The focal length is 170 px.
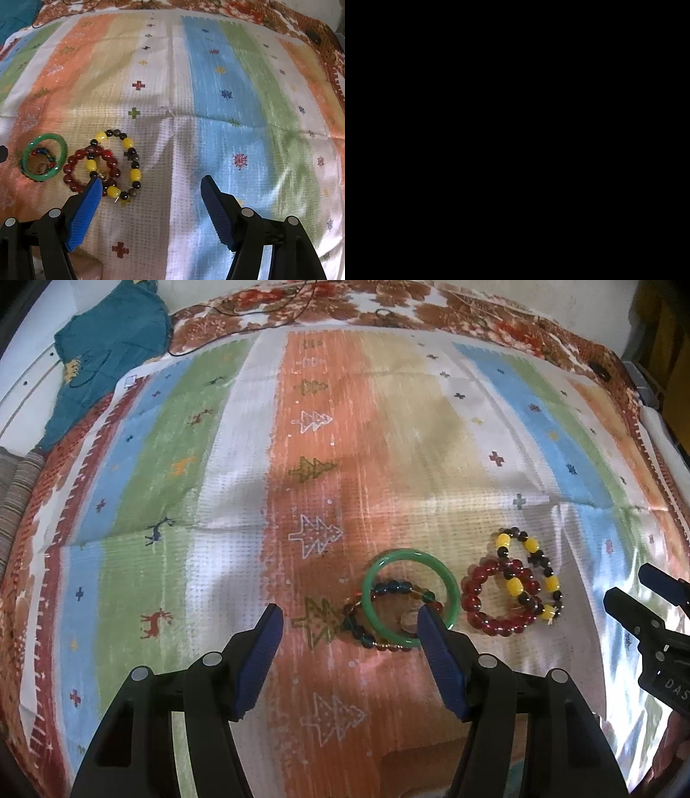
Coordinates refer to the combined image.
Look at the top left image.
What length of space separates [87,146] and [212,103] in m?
0.187

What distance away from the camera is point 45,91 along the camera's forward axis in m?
0.239

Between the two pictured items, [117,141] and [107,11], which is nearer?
[117,141]

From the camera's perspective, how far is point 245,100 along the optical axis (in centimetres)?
25.9

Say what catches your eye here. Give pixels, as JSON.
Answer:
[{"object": "yellow-and-black bracelet", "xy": [126, 161]}, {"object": "bangle", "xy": [45, 156]}]

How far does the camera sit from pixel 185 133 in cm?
21.4

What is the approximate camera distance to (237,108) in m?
0.249

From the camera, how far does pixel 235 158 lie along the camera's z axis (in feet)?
0.680

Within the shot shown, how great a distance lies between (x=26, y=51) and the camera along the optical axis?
304 millimetres

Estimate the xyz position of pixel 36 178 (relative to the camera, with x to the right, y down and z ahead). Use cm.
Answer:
(-17.8, 5.4, 16.8)

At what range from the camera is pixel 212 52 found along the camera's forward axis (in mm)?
317

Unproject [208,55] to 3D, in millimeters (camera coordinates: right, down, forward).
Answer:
(75, -169, 308)

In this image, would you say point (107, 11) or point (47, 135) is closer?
point (47, 135)

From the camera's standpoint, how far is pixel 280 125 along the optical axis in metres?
0.243

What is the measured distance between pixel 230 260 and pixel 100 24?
0.561 meters

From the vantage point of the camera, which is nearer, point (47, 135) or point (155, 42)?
point (47, 135)

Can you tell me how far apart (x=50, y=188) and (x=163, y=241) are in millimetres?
154

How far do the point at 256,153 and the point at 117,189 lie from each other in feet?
0.601
